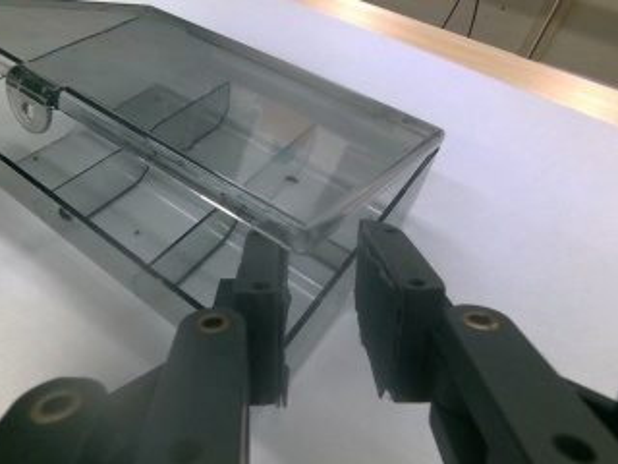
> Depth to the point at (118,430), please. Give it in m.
The point at (118,430) sits about 0.052 m away.
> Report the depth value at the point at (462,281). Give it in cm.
It's about 19.6 cm away.
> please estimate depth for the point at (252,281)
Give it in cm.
Around 7.8 cm.
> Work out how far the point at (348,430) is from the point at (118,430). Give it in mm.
About 112 mm, straight-line.
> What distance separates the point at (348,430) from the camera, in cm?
Estimated at 14.7 cm.
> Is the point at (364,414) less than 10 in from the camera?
yes
